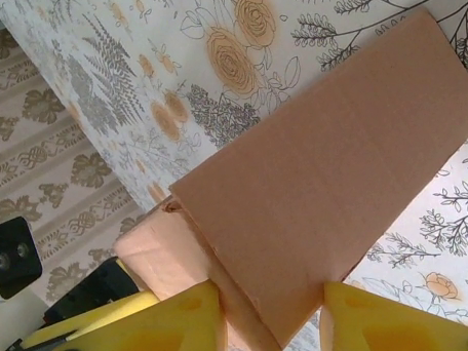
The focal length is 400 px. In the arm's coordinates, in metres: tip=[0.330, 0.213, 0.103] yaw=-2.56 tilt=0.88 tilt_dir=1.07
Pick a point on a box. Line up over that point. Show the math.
Box: pixel (339, 182)
Where the gripper would land: (274, 302)
Offset right in the picture ≈ -0.006 m (measured in the arm's xy plane; from this camera angle, the point appears right of the landing spot)
Offset up in the picture ≈ 0.014 m
Picture right, in the arm's axes = (cos(yaw), sin(yaw)) = (cos(-2.56), sin(-2.56)) = (-0.836, -0.549)
Picture up, in the arm's axes = (-sin(yaw), cos(yaw)) = (0.549, -0.836)
Move = offset right × picture right + offset up × picture up = -0.006 × (-0.836, -0.549) + 0.014 × (0.549, -0.836) = (0.013, -0.008) m
Goal = tip + move = (0.330, 0.213) + (0.013, -0.008) = (0.343, 0.205) m
Length of the move = √(0.013² + (-0.008)²) = 0.015 m
Lined up before the move (within 0.02 m)? 0.015 < 0.02, so yes
